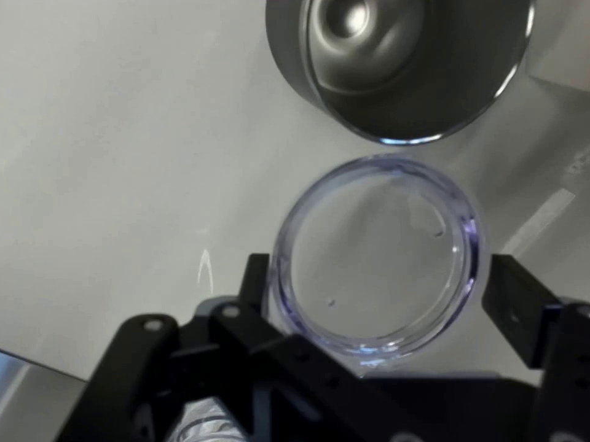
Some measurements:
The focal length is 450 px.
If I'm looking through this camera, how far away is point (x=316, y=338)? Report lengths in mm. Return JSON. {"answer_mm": 163}
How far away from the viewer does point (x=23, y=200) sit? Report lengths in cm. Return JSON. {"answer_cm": 26.7}
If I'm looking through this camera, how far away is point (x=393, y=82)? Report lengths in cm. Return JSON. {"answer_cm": 22.7}
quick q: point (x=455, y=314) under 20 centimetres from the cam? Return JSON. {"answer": true}
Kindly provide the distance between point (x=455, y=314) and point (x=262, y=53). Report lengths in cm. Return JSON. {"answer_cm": 17.1}
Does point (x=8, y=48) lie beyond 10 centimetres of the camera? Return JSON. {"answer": true}
